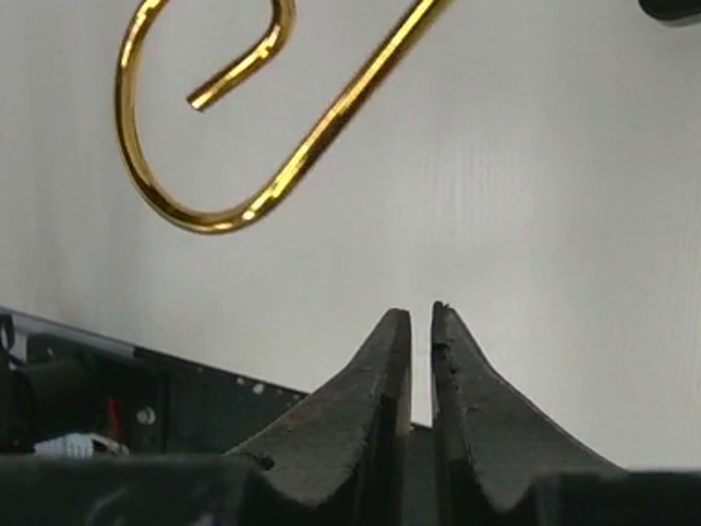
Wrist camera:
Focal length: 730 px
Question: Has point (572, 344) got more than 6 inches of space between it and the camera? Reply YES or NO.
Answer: YES

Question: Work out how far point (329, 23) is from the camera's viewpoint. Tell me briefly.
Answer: In camera coordinates, point (329, 23) has a depth of 17.9 inches.

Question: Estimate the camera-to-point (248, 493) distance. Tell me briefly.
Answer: Relative to the camera, point (248, 493) sits at a depth of 1.5 inches.

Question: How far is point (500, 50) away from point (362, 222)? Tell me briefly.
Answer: From point (500, 50) to point (362, 222) it is 5.4 inches.

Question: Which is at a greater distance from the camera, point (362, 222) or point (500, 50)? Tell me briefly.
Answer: In this photo, of point (362, 222) and point (500, 50), the more distant one is point (362, 222).

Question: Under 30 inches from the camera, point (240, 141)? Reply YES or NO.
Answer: YES

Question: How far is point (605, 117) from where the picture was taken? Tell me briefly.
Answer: Point (605, 117) lies at roughly 13.7 inches from the camera.

